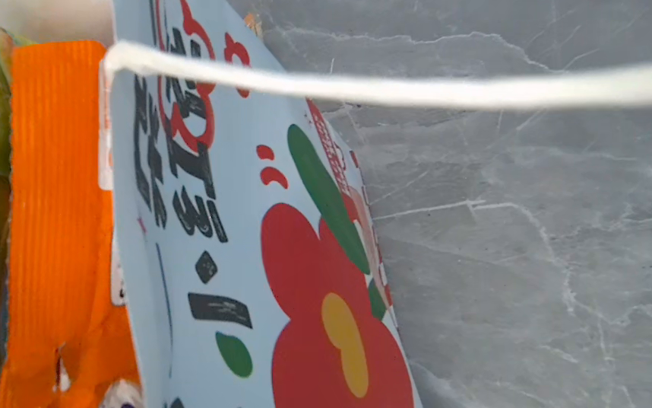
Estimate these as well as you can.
Operator: In terms of distance from the camera, does the orange packet at (59, 242) exceed the surface at (488, 284)?
Robot: No.
Operator: What distance is the surface at (273, 141) from the camera at? Measure in centimeters.
Robot: 17.5
Operator: At what distance from the camera does the surface at (179, 317) appear? Measure in centimeters.
Robot: 10.0
Operator: am i right that the surface at (564, 172) is further from camera than the surface at (309, 304)
Robot: Yes.
